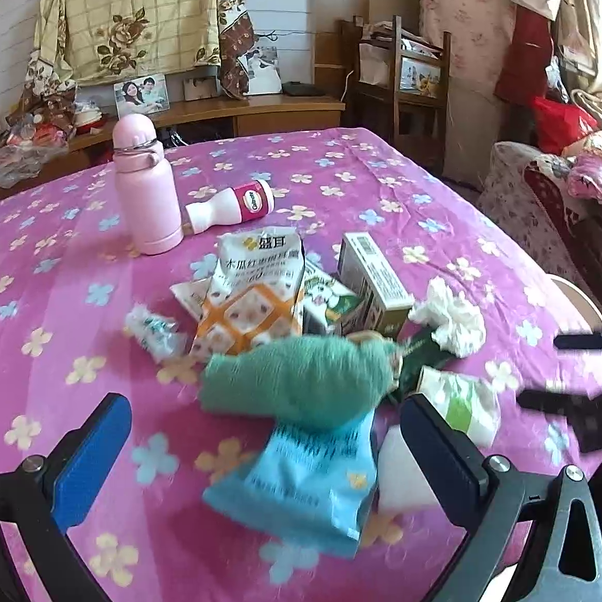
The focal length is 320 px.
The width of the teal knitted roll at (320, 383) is 2 in.
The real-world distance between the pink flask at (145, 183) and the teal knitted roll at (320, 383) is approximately 10 in.
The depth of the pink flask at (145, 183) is 12 in.
